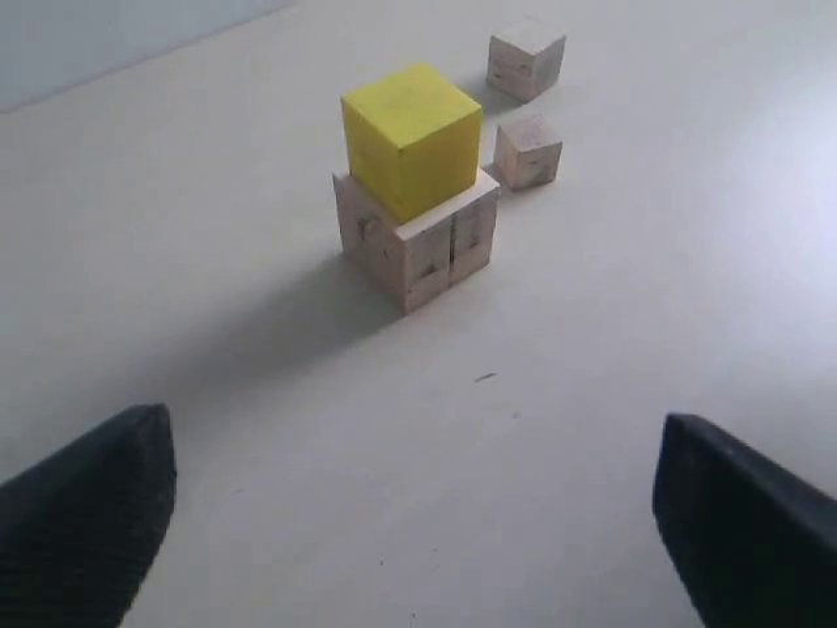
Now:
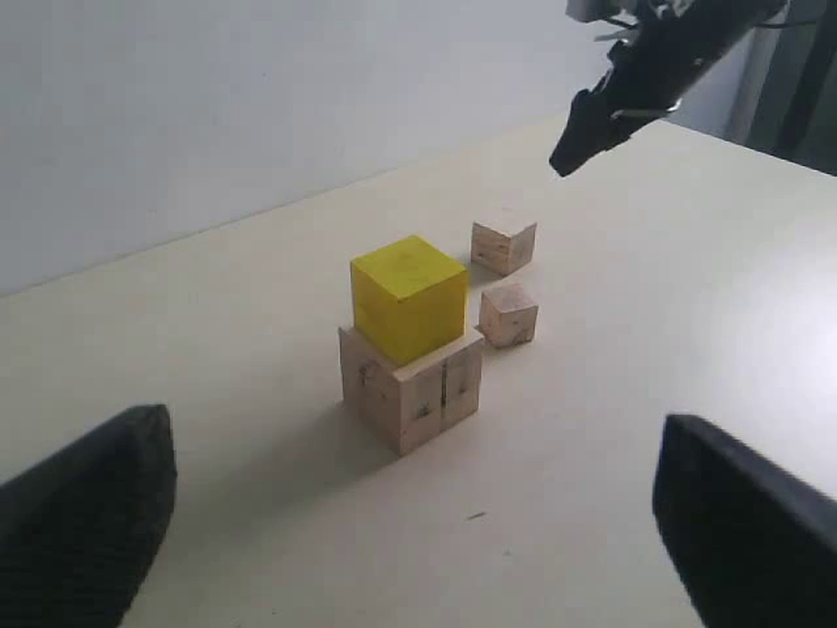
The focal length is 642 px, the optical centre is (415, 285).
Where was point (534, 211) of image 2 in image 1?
[563, 20]
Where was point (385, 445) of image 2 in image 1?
[388, 302]
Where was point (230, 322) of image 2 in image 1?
[215, 160]
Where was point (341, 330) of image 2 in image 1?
[336, 178]
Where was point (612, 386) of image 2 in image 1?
[639, 234]
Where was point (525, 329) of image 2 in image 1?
[545, 169]
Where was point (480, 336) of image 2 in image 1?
[494, 185]
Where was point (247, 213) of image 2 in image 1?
[227, 24]
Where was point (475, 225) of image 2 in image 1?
[493, 40]
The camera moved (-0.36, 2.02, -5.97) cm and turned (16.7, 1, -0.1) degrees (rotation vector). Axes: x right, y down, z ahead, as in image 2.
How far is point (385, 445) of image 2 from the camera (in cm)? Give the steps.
Same point in image 1: (388, 302)
Lens distortion: small
Corrected for the turn = (388, 302) rotated by (-16.7, -1, 0.1) degrees = (375, 496)
Parallax in y = 496 - 445 = 51 px
Pixels from centre = 496 - 285 = 211 px
Depth = (focal length × move down - pixels from centre × move ahead) / parallax = (642 × 2.02 - 211 × (-5.97)) / 51 = (1296.84 - (-1259.67)) / 51 = 2556.51 / 51 = 50.1 cm
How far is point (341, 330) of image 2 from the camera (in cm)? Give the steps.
Same point in image 1: (336, 178)
Lens distortion: small
Corrected for the turn = (336, 178) rotated by (-16.7, -1, 0.1) degrees = (325, 366)
Parallax in y = 366 - 330 = 36 px
Pixels from centre = 366 - 285 = 81 px
Depth = (focal length × move down - pixels from centre × move ahead) / parallax = (642 × 2.02 - 81 × (-5.97)) / 36 = (1296.84 - (-483.57)) / 36 = 1780.41 / 36 = 49.5 cm
